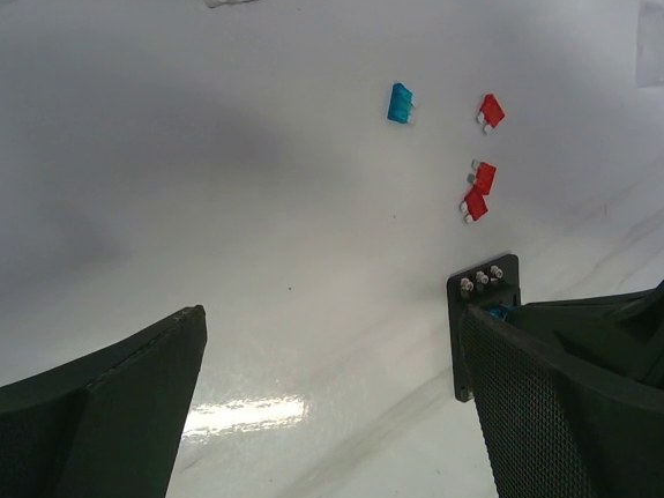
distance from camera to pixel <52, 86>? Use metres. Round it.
Estimated at 0.15 m.
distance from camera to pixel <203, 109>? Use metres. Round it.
Estimated at 0.18 m.
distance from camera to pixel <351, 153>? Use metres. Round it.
Estimated at 0.23 m.
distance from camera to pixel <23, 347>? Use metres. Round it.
Estimated at 0.15 m.
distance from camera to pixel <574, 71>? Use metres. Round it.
Estimated at 0.34 m.
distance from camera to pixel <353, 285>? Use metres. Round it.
Estimated at 0.24 m.
